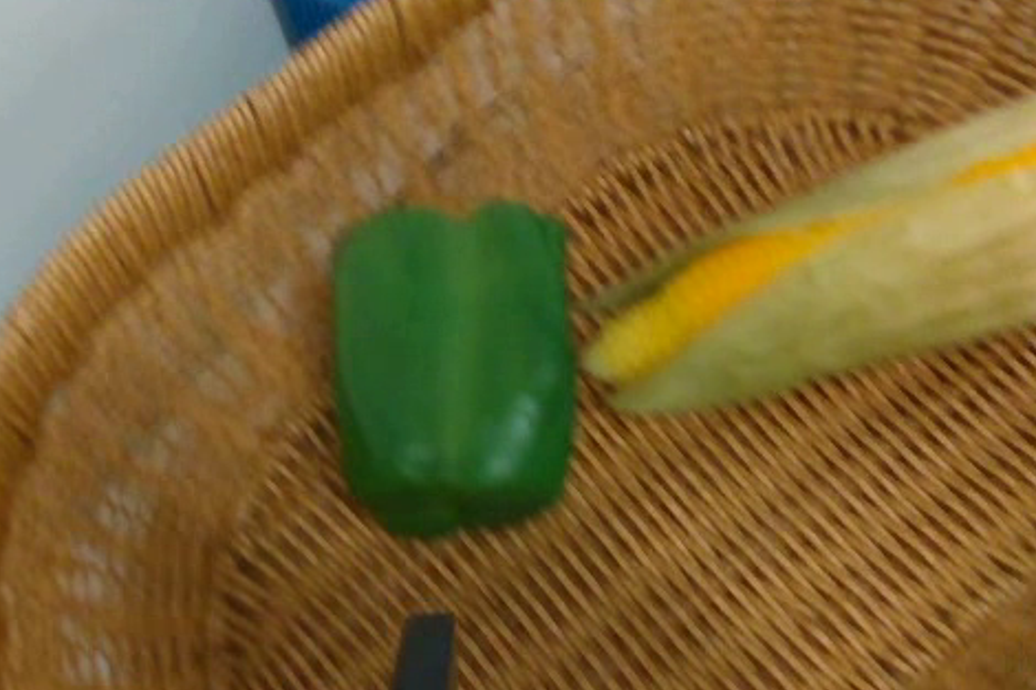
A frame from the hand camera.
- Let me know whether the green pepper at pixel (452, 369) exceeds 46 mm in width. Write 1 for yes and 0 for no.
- 1
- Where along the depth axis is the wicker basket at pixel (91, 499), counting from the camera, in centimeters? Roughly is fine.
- approx. 35 cm
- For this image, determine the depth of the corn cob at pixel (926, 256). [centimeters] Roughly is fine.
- approx. 31 cm
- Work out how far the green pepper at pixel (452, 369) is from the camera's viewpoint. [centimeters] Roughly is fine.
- approx. 31 cm
